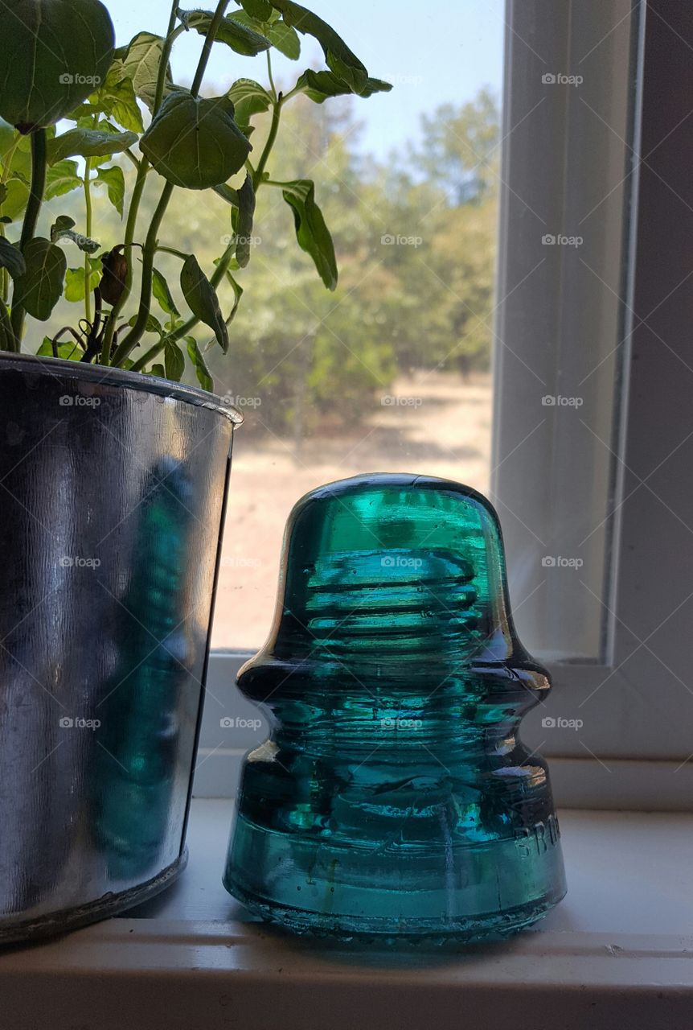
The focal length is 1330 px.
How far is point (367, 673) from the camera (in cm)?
31.3
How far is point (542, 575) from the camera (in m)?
0.433
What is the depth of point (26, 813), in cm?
29.0
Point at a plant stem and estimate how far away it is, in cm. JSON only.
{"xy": [31, 217], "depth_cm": 30.7}
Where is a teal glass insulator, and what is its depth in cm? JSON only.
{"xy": [393, 727], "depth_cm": 30.9}
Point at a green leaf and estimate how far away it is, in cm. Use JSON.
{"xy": [194, 142], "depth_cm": 28.7}
